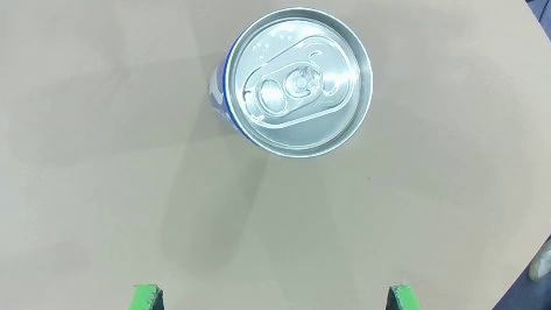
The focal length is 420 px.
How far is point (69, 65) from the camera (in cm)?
23.4
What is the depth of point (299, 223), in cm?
29.1
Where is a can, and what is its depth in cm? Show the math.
Position in the image: (291, 84)
Endpoints: (238, 37), (358, 127)
Span in the image = sqrt((358 - 238)^2 + (127 - 37)^2) = 150 px
Real span: about 5.3 cm
Depth = focal length * real span / span in the image = 420 * 5.3 / 150 = 14.8 cm
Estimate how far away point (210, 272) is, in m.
0.285
